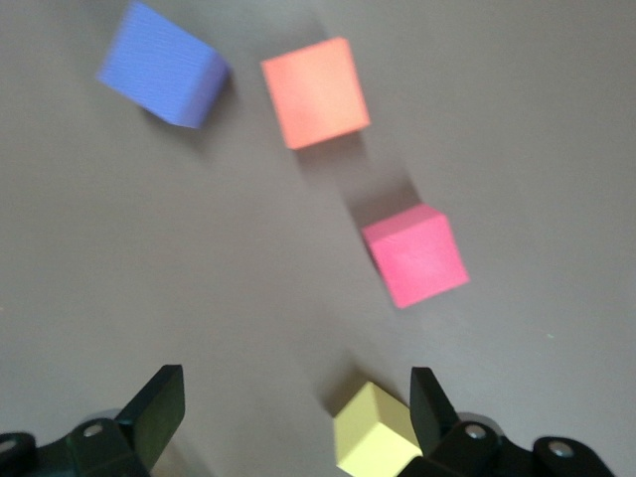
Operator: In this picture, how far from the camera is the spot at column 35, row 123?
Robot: 13.2 inches.
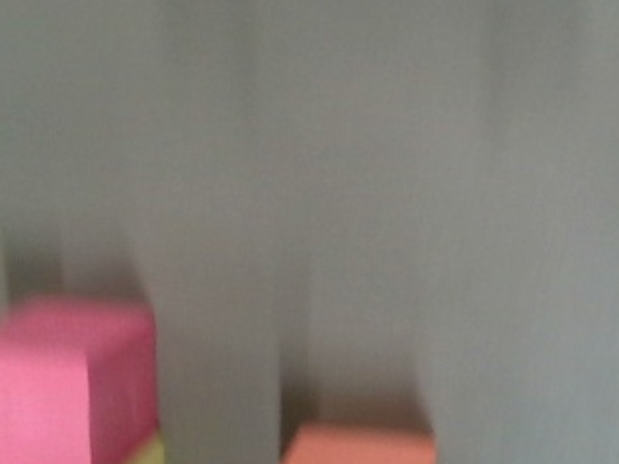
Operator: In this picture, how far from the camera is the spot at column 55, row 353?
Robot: 12.0 inches.
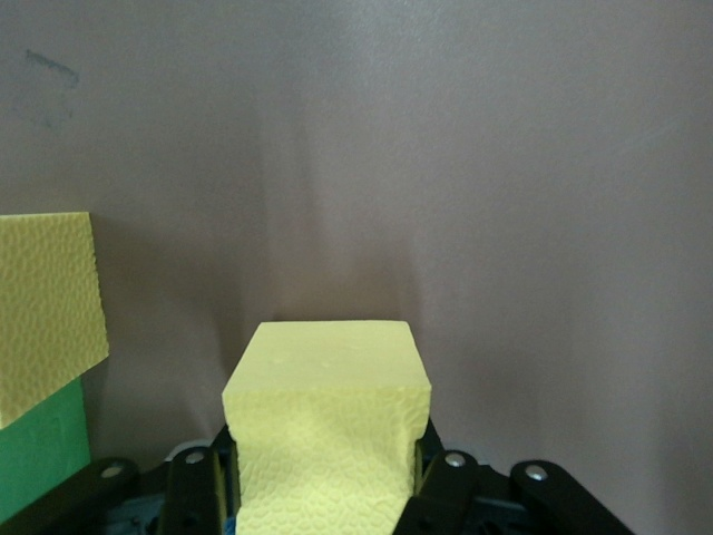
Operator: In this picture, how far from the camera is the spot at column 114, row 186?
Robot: 6.7 inches.
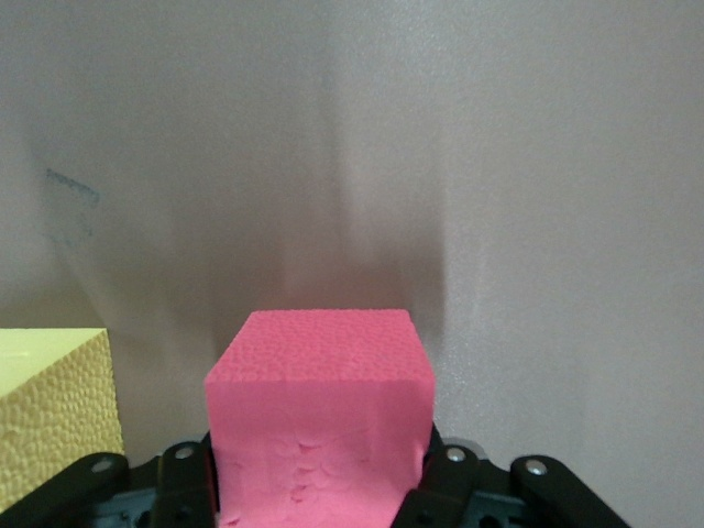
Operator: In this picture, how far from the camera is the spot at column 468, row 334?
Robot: 6.7 inches.
